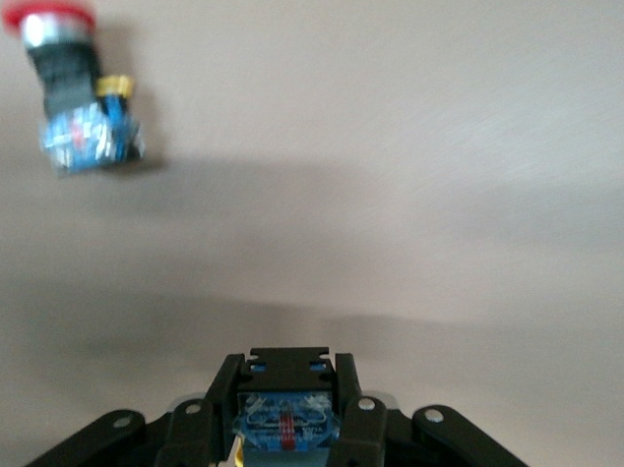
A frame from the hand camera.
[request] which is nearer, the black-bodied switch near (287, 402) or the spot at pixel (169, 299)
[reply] The black-bodied switch near (287, 402), it seems.
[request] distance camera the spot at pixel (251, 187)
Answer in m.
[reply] Somewhere near 0.205 m.
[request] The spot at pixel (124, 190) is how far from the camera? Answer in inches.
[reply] Roughly 8.4 in from the viewpoint.
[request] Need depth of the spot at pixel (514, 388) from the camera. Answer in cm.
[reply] The depth is 21.0 cm.
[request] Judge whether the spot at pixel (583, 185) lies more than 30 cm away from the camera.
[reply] no
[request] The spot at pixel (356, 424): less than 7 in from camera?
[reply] yes
